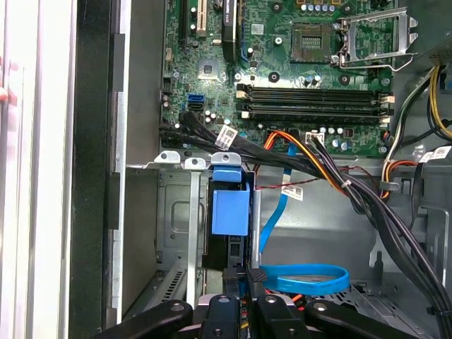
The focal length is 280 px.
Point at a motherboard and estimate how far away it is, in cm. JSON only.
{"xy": [253, 65], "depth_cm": 30.2}
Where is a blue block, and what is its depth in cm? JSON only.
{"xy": [231, 204], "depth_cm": 16.4}
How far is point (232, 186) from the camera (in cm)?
16.8
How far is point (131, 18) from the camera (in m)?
0.16
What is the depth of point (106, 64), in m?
0.15
